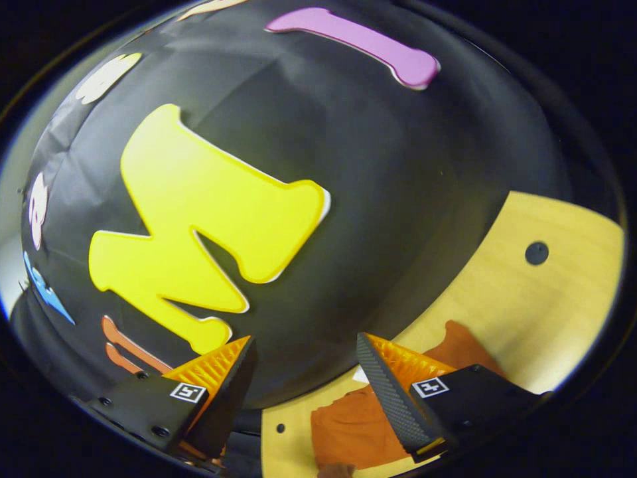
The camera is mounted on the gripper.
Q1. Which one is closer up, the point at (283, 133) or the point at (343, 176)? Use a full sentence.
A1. For the point at (283, 133) versus the point at (343, 176), closer to the camera is the point at (283, 133).

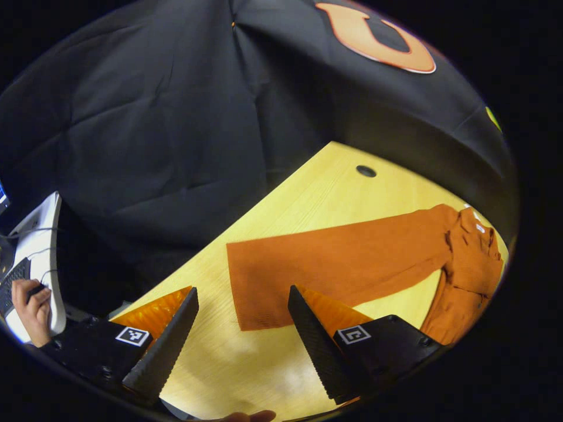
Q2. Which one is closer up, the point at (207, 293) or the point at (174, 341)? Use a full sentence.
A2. For the point at (207, 293) versus the point at (174, 341), closer to the camera is the point at (174, 341).

